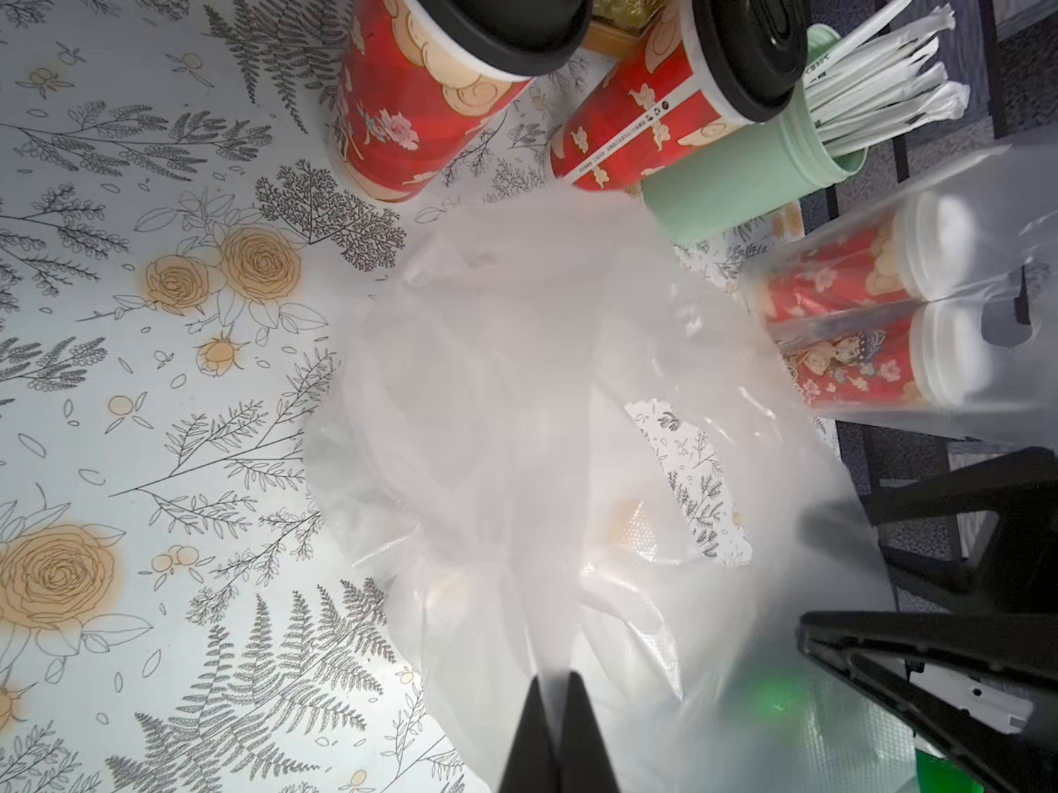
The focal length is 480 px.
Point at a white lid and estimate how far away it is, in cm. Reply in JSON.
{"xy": [951, 352], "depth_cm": 41.3}
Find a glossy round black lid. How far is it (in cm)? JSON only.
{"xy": [752, 33], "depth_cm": 24.7}
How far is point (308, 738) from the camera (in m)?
0.275
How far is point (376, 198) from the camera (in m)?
0.301
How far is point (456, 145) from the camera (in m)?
0.248
